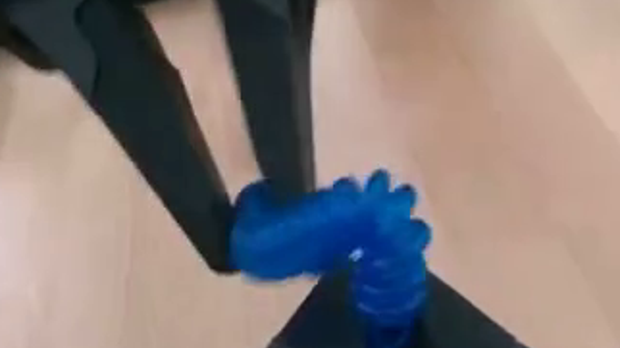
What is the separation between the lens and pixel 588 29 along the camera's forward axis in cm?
34.2

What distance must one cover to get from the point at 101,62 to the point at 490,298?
193 millimetres

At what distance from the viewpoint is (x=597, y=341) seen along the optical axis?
0.231 metres

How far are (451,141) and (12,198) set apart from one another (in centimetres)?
24.3

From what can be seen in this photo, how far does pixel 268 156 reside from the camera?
0.104 m

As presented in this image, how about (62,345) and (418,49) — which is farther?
(418,49)

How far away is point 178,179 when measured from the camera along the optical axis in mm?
111

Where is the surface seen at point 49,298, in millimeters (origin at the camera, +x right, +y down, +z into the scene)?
(-126, 60, 298)

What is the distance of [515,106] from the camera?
31.6 cm

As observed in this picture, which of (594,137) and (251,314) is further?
(594,137)

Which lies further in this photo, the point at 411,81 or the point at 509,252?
the point at 411,81

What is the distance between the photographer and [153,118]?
0.358ft

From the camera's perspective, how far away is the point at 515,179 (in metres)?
0.287

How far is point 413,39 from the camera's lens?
36.8 cm

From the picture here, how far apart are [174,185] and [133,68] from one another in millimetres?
21

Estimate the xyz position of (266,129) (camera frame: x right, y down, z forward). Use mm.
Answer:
(-7, -7, 102)

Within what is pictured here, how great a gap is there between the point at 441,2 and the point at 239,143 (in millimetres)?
154

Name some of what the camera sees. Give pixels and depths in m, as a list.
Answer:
- coil (380, 295): 0.084 m
